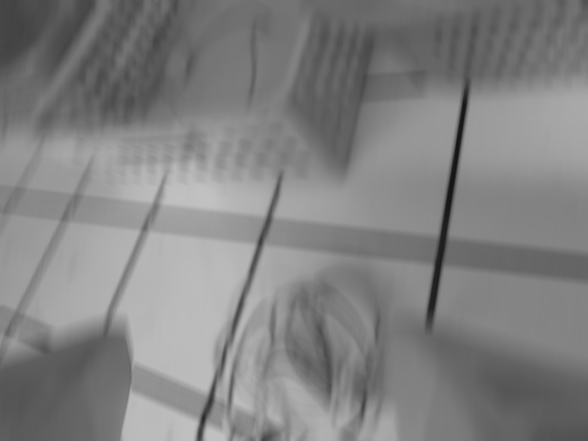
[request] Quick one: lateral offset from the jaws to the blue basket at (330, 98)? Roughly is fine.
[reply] Right by 4 cm.
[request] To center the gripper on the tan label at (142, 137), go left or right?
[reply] Left.
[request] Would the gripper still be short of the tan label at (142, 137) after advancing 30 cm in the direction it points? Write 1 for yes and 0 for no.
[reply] 0
